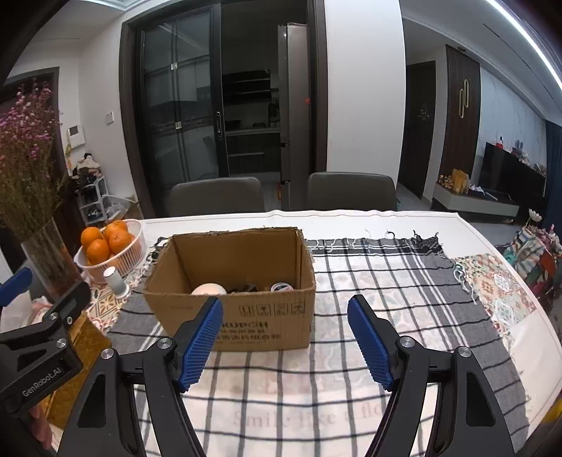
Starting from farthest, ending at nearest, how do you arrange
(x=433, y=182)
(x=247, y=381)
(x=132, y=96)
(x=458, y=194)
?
1. (x=433, y=182)
2. (x=458, y=194)
3. (x=132, y=96)
4. (x=247, y=381)

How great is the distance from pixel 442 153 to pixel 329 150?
1831 mm

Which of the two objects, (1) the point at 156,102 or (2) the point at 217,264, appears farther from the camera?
(1) the point at 156,102

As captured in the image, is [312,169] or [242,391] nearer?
[242,391]

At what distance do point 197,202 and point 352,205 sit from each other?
57.9 centimetres

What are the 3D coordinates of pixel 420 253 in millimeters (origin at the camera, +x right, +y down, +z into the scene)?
(382, 32, 523)

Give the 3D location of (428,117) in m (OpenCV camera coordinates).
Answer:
(1.994, -1.720, 2.137)

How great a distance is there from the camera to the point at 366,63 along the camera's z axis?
100.3cm

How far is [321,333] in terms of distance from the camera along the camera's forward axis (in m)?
0.353

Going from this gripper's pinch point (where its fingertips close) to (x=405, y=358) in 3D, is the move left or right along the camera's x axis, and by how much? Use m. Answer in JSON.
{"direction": "right", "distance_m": 0.044}

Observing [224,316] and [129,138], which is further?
[129,138]

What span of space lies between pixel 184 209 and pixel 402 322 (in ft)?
2.542

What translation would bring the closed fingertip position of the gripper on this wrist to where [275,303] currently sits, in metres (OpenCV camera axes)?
(-0.012, 0.036, 0.121)

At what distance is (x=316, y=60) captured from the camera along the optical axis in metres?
1.033

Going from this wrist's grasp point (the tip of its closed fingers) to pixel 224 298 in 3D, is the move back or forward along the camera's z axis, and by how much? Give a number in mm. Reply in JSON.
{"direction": "forward", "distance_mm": 112}

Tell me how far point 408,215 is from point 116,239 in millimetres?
950

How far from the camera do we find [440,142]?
2005mm

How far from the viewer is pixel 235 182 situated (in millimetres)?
731

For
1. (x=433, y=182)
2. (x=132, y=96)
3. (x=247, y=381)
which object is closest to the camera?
(x=247, y=381)

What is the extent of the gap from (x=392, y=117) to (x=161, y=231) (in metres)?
1.569

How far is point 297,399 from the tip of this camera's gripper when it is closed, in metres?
0.232

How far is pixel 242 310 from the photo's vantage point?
0.255 metres

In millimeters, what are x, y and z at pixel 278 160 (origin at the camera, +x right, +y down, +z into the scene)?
(-101, -1297, 3274)

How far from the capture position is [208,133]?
4.535 feet

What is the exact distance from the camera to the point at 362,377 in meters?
0.277

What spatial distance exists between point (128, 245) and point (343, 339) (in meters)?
0.550

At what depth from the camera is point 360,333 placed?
9.5 centimetres
